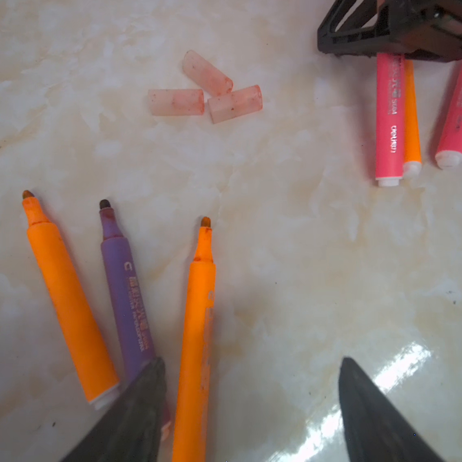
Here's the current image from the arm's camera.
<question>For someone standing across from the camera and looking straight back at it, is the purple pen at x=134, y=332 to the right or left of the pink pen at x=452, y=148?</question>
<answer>right</answer>
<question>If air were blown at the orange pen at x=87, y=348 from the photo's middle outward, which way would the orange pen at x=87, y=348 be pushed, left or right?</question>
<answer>left</answer>
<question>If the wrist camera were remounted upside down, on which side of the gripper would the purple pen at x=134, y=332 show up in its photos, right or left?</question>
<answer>right</answer>
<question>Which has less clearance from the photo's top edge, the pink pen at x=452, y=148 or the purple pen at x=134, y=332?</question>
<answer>the pink pen</answer>
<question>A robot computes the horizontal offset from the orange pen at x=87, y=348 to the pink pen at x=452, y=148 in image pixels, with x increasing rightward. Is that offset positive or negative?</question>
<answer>positive</answer>
